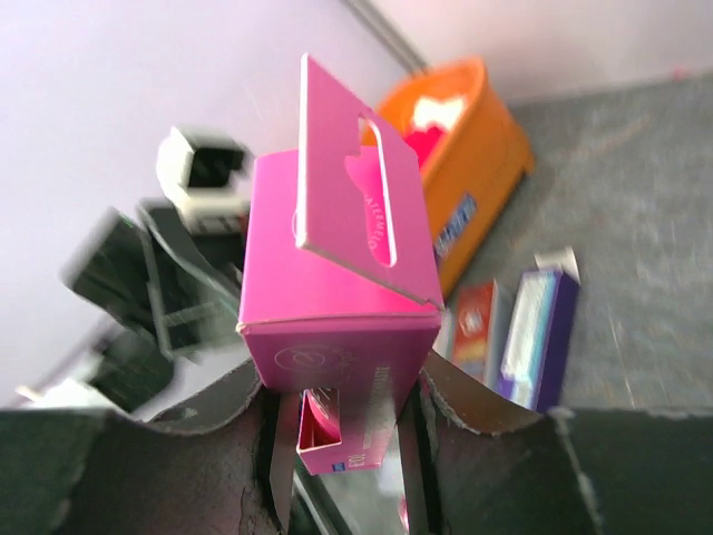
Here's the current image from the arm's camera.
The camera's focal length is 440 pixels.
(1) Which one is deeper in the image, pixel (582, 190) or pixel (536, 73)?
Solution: pixel (536, 73)
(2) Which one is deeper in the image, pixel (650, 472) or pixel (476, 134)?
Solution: pixel (476, 134)
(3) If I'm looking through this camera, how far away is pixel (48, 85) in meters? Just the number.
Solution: 0.597
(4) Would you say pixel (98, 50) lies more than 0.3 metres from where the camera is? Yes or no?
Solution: yes
